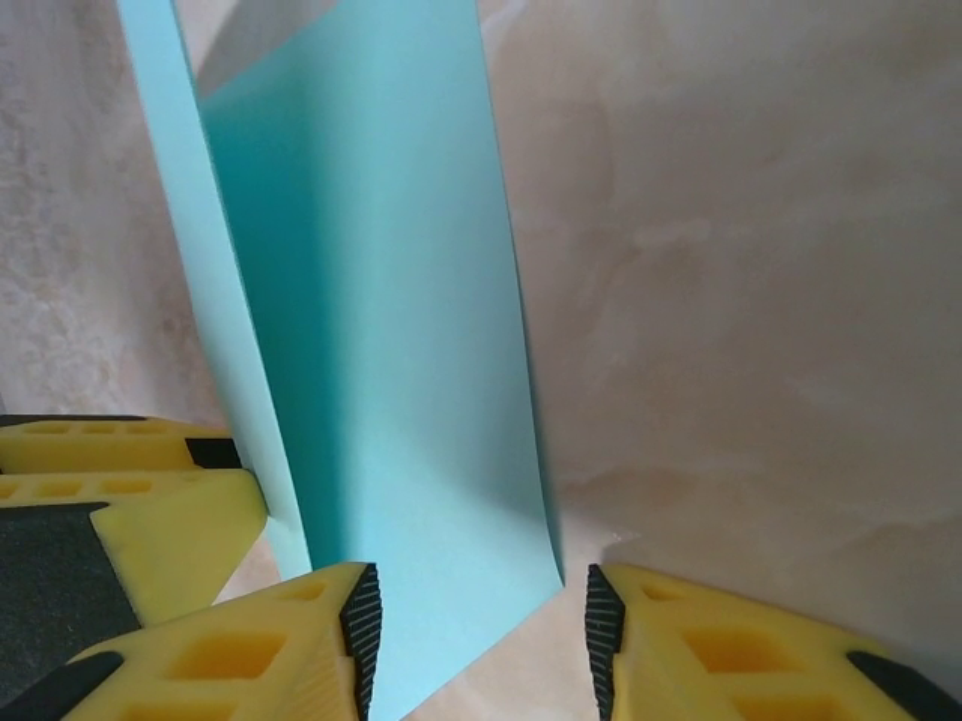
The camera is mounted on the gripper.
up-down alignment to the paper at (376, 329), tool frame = Up 29 millimetres.
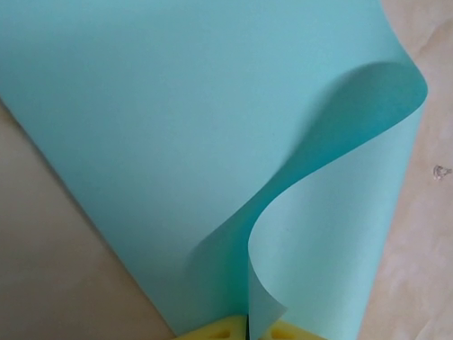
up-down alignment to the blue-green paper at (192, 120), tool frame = Up 55 millimetres.
